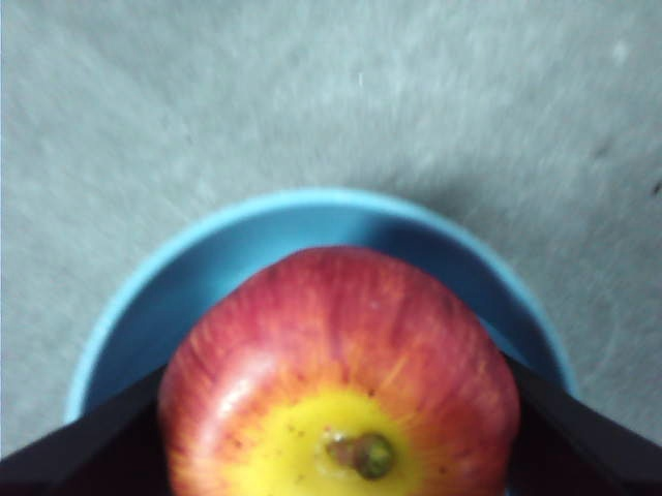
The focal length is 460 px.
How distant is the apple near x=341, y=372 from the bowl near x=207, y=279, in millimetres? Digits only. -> 72
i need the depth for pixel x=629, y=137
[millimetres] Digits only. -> 175
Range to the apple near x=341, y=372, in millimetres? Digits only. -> 71
